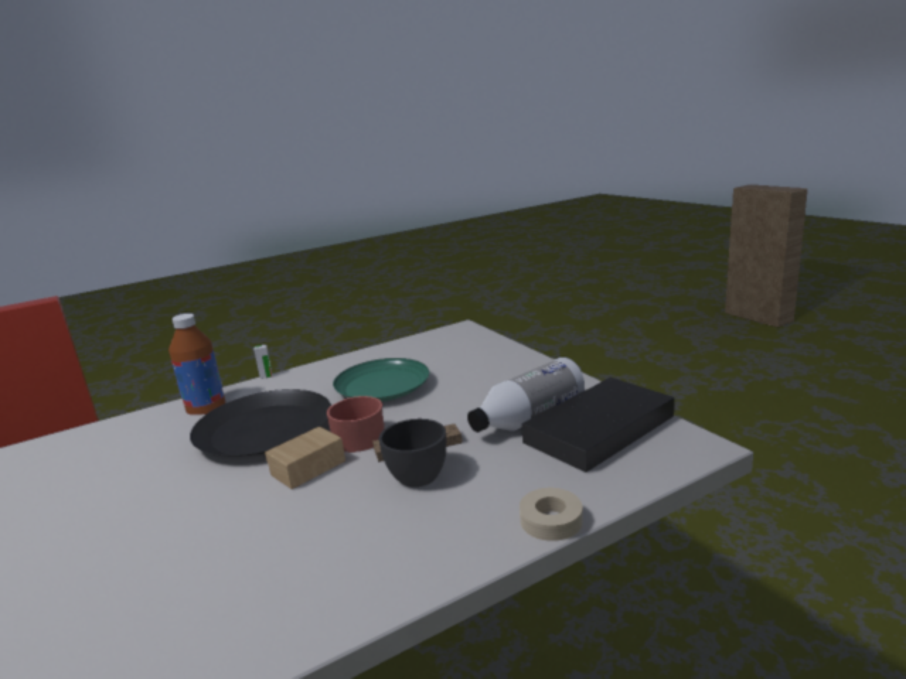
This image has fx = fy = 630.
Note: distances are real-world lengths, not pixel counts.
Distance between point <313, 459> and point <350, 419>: 12 centimetres
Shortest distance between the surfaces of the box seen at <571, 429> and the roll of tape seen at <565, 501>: 7 centimetres
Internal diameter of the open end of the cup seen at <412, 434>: 7 centimetres
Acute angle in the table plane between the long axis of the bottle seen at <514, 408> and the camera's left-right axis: 37°
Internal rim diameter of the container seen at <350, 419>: 7 centimetres
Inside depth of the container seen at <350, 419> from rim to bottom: 4 centimetres
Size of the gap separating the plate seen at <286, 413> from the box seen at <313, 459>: 2 centimetres
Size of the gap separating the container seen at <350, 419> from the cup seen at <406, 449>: 6 centimetres
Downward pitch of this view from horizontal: 21°
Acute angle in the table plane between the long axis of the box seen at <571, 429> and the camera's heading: 52°
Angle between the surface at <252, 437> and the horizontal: 0°
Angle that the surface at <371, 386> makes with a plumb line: 90°
